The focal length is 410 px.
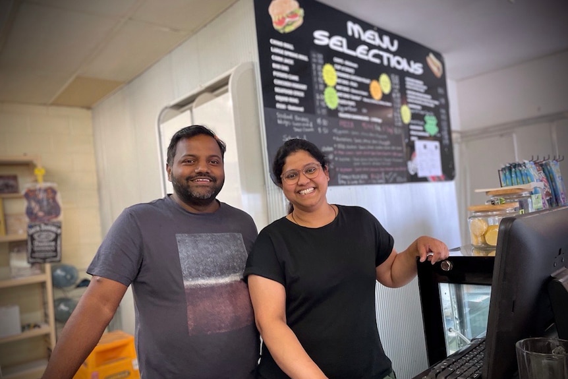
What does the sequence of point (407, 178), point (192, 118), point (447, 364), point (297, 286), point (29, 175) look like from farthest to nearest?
point (29, 175) > point (407, 178) > point (192, 118) > point (297, 286) > point (447, 364)

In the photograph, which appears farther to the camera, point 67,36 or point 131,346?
point 131,346

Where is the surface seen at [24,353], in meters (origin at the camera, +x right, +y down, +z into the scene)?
(-2.10, 1.33, 3.34)

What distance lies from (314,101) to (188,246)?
4.34 ft

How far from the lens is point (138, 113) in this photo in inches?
126

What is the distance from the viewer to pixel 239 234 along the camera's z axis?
1422mm

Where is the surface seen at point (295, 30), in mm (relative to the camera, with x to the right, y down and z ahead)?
(64, -877, 2281)

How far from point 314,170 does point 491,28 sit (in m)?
2.45

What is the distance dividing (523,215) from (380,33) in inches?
92.6

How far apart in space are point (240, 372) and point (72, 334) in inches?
19.5

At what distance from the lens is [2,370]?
10.5ft

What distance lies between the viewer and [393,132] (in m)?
2.86

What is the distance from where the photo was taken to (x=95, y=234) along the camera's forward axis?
382 centimetres

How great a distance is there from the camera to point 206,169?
1.35m

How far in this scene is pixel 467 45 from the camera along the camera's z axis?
3289 millimetres

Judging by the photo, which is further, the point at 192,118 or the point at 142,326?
the point at 192,118

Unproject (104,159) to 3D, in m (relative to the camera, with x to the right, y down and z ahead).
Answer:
(-1.62, -0.27, 3.73)

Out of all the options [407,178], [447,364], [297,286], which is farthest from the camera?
[407,178]

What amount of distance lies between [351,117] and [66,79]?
2.17 meters

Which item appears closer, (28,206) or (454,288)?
(454,288)

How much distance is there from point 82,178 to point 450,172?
323 cm

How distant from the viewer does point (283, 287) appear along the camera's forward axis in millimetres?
1225

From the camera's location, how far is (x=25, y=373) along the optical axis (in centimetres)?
315
